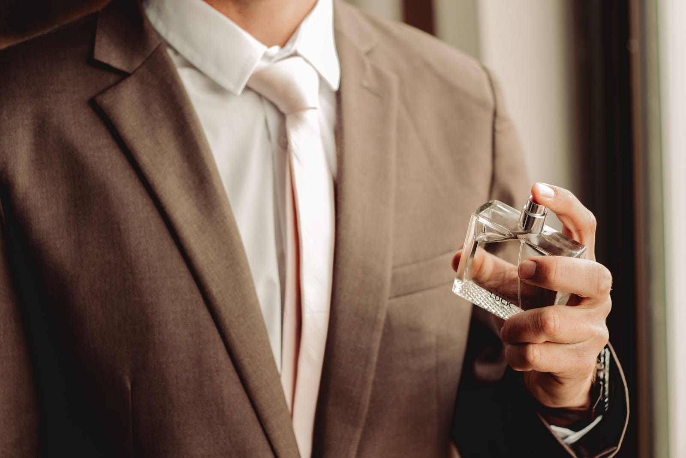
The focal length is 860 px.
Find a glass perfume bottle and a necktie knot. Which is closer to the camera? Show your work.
Glass perfume bottle: pixel (505, 257), depth: about 59.1 cm
Necktie knot: pixel (287, 84), depth: about 68.0 cm
Comparison: 59.1 < 68.0
Answer: glass perfume bottle
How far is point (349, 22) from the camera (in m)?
0.763
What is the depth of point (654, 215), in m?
0.864
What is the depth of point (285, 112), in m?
0.692
